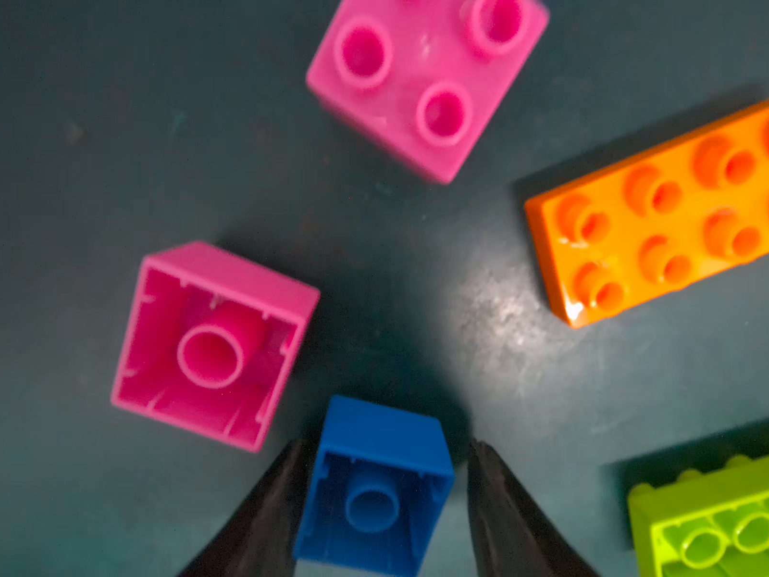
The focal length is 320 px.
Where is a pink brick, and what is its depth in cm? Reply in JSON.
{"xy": [220, 315], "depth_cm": 6.7}
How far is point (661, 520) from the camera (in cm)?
9.1
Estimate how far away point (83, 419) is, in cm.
8.9
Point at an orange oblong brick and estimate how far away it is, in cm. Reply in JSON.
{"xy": [710, 201], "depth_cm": 7.5}
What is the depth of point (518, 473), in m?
0.098
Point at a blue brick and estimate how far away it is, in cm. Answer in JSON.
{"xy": [383, 475], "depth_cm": 7.8}
